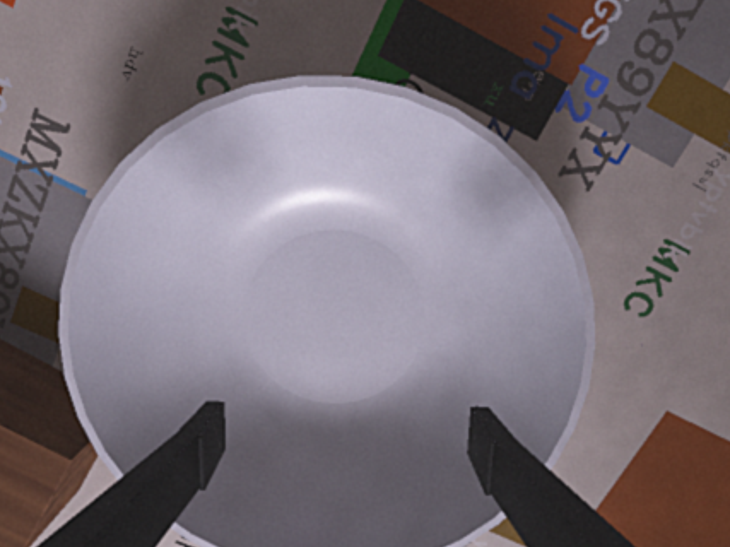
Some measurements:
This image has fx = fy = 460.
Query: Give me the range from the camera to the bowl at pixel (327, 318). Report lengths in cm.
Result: About 19.4 centimeters
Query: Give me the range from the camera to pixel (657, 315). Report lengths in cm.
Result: About 19.8 centimeters
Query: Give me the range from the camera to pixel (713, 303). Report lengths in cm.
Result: About 19.7 centimeters
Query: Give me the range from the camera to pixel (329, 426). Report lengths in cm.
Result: About 20.4 centimeters
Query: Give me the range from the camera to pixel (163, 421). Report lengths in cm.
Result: About 18.0 centimeters
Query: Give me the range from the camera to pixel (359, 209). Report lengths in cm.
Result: About 18.2 centimeters
